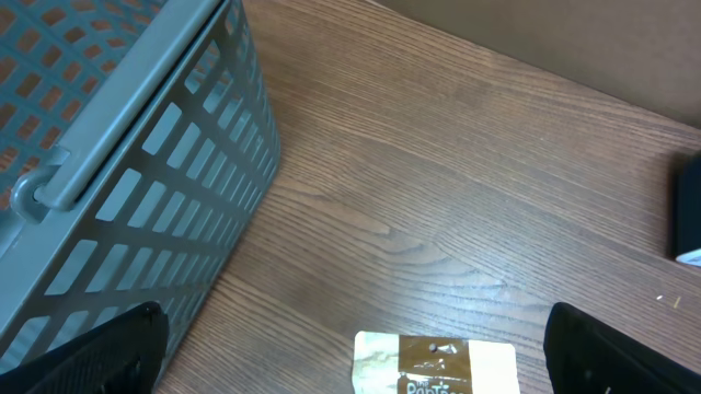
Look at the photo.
Question: How far to the left or right of where the gripper is pointing is the grey basket at (133, 200)? Measure in centimetres. Reply in plain English.
Answer: About 10.1 centimetres left, I think.

Question: What's the depth of the grey basket at (133, 200) in this frame? Measure in centimetres. Reply in plain English.
Answer: About 16.4 centimetres from the camera.

